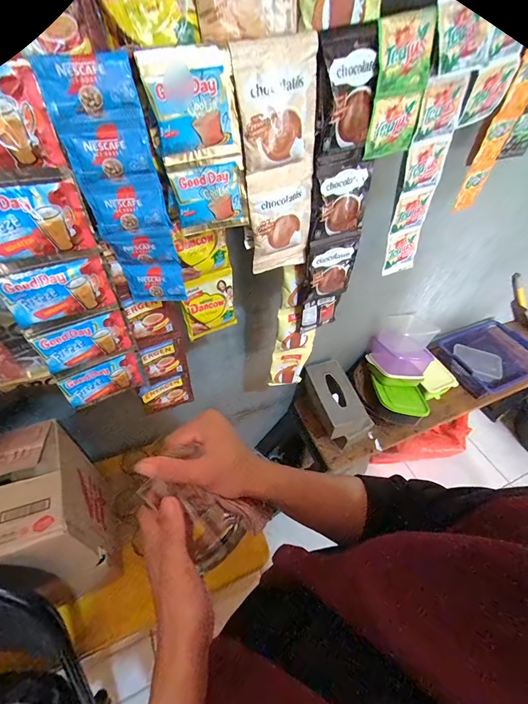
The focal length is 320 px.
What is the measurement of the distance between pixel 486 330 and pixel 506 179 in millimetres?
678

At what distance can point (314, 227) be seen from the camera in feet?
1.57

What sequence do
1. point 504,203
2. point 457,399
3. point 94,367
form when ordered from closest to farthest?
point 94,367 → point 504,203 → point 457,399

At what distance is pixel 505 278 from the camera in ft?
4.74

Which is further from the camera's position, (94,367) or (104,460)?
(104,460)

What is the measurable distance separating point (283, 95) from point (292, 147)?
0.05m

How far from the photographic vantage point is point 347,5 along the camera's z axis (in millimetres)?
316

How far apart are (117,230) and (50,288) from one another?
0.11 metres

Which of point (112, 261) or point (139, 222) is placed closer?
point (139, 222)

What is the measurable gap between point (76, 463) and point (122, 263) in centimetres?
48.6

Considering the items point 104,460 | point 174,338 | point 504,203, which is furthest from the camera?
point 504,203

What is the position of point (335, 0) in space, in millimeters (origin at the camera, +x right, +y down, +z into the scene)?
(70, -342, 309)

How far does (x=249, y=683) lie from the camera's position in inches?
11.77

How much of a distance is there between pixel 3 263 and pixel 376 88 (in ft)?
1.53

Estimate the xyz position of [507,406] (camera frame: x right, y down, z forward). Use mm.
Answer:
(1259, 283, 1636)

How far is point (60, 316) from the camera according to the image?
40.8cm

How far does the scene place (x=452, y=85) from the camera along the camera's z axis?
0.43 metres

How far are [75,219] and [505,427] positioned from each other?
1.98 m

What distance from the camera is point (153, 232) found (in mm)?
374

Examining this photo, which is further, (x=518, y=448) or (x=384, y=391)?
(x=518, y=448)

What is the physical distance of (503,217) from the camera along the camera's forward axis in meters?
1.05

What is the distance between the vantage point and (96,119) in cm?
29.1

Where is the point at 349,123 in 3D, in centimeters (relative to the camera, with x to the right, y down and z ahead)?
(10.4, -27.8, 38.5)
